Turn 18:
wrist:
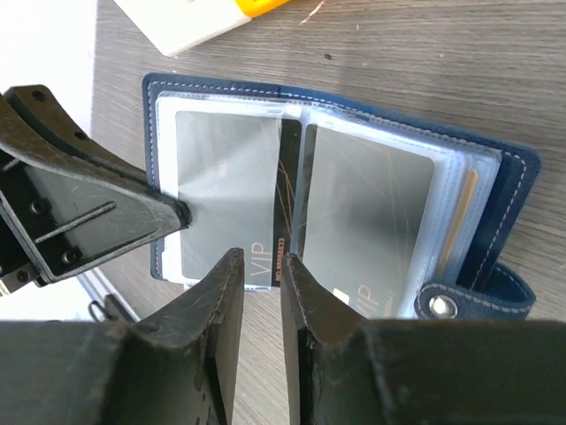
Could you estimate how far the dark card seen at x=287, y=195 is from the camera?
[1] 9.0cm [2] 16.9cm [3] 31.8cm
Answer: 2
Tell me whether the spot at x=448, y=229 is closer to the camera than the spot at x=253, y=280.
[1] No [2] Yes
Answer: 2
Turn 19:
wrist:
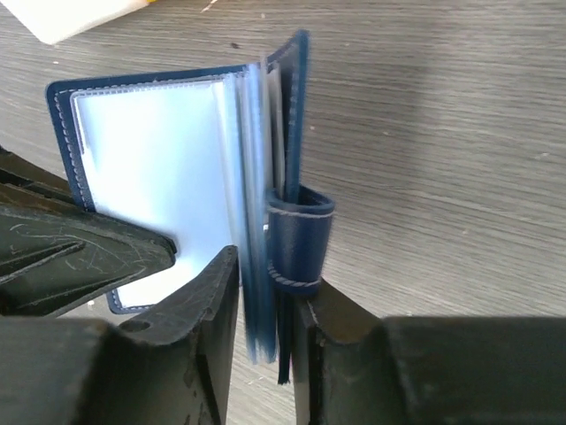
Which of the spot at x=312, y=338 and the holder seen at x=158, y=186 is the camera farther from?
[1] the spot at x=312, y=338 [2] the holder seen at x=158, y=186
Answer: 2
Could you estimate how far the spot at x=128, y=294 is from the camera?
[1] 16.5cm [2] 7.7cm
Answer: 1
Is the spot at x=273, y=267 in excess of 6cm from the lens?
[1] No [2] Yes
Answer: 2
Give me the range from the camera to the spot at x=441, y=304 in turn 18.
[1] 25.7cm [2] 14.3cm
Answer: 2
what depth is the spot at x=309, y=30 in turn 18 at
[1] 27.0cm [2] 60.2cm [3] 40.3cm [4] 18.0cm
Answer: 1
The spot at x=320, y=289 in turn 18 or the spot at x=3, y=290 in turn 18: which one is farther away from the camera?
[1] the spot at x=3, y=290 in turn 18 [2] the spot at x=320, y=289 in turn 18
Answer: 1
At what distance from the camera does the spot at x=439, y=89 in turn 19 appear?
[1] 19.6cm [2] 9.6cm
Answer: 1
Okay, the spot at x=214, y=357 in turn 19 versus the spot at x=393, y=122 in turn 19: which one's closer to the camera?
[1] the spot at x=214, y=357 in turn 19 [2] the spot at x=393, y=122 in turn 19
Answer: 1
